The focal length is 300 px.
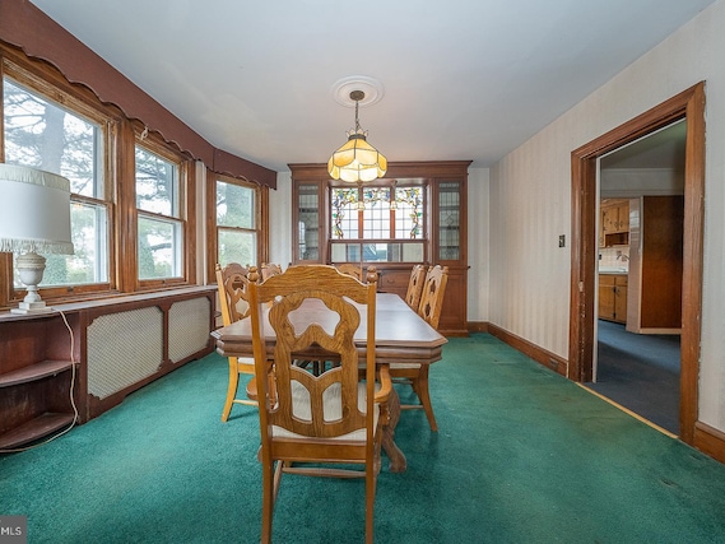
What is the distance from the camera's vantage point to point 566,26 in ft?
6.06

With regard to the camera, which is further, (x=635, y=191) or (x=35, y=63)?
(x=635, y=191)

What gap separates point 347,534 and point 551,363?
105 inches

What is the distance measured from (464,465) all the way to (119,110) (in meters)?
3.52

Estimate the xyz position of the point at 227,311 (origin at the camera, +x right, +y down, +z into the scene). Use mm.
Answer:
(-810, 235, 1748)

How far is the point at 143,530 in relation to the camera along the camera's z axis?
1.10 m

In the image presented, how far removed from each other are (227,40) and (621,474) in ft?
10.6

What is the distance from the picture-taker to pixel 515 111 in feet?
9.48

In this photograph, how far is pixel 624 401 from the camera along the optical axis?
7.74ft

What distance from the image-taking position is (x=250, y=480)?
4.57 feet

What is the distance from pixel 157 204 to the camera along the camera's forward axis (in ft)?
9.82

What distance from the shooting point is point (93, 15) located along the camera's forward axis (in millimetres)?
1641

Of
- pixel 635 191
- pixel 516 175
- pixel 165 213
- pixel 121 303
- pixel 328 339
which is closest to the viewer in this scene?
pixel 328 339

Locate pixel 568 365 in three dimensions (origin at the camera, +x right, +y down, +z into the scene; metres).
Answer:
(1.83, 0.83, 2.81)

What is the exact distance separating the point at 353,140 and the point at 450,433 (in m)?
2.01

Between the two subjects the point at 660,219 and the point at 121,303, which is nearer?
the point at 121,303

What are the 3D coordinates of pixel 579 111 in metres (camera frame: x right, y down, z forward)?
(1.88, -1.41, 2.76)

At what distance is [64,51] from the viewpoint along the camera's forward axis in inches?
68.8

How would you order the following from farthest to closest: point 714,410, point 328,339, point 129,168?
point 129,168
point 714,410
point 328,339

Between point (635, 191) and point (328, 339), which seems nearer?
point (328, 339)

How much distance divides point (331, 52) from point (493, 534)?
8.75ft

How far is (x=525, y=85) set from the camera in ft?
8.10

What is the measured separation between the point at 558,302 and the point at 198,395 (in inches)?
131
